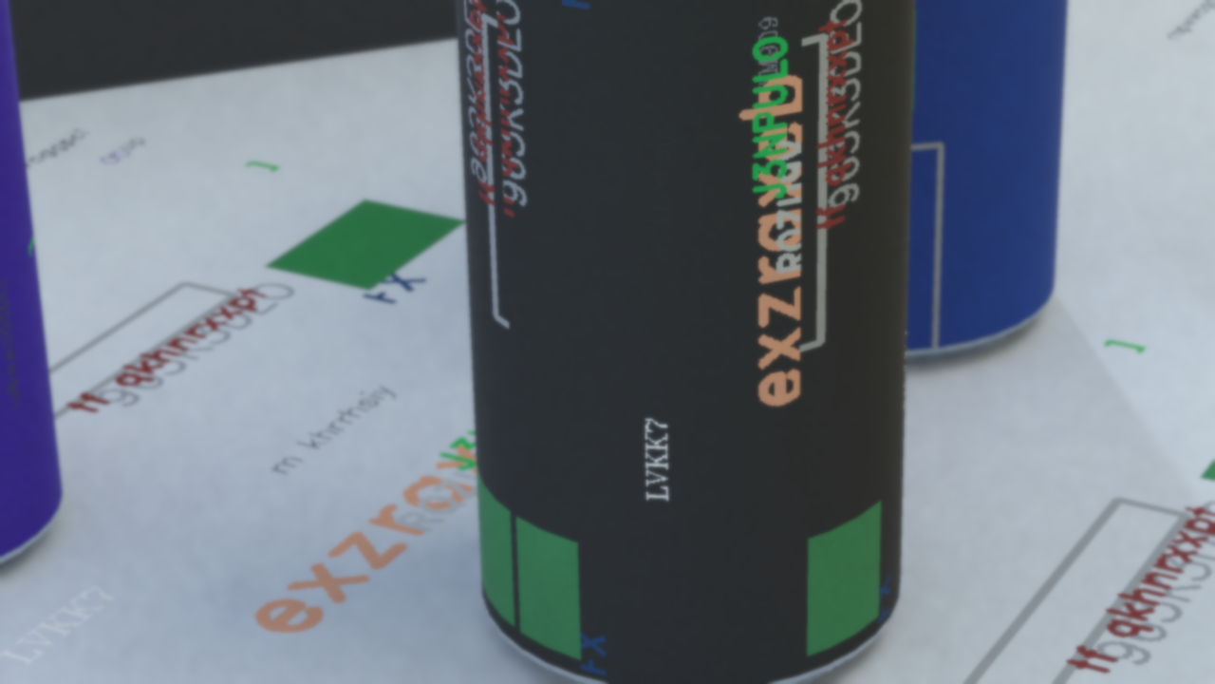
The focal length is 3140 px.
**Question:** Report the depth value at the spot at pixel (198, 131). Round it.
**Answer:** 68 cm

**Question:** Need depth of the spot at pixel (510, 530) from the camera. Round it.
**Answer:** 47 cm

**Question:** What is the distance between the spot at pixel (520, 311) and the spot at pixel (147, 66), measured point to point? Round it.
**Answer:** 27 cm

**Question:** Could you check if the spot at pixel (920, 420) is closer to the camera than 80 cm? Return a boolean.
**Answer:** true

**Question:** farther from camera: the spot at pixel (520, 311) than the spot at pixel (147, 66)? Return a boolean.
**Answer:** false

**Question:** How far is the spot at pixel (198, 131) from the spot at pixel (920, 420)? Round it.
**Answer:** 20 cm

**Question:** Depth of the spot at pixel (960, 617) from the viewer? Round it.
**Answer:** 49 cm

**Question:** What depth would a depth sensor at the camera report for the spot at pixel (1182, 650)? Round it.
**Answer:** 48 cm

